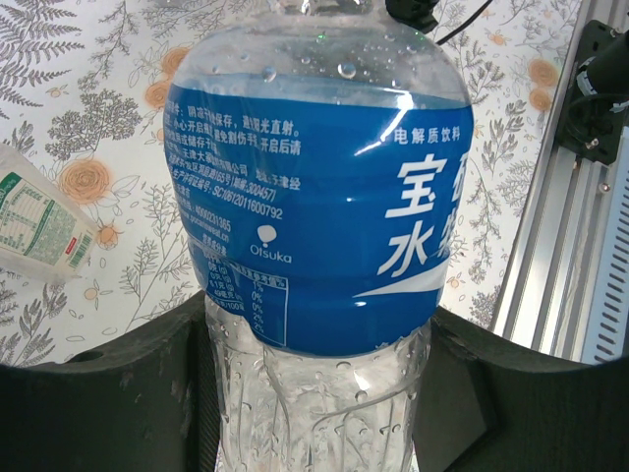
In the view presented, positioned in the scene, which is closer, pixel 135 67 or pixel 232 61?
pixel 232 61

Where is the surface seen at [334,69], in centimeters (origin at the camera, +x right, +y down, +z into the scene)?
(0.4, -2.6, 5.9)

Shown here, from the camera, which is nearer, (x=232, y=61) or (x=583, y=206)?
(x=232, y=61)

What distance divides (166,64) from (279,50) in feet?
1.198

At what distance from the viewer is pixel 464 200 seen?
0.385 metres

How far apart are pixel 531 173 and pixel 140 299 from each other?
15.89 inches

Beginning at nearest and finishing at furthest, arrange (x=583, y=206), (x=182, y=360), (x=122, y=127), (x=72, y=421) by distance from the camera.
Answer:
(x=72, y=421) → (x=182, y=360) → (x=122, y=127) → (x=583, y=206)

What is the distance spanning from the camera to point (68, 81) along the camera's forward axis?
0.350 m

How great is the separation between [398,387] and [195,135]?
0.214 feet

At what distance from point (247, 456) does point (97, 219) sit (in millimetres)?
282

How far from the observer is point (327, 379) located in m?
0.077

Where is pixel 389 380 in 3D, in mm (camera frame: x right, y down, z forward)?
(16, 30, 80)

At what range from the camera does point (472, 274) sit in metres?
0.363

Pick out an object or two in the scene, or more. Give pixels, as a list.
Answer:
- water bottle (314,197)

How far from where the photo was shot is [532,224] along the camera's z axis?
1.283ft

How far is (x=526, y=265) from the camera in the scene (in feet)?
1.234

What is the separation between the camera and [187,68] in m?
0.069

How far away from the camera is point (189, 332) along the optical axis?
0.307ft
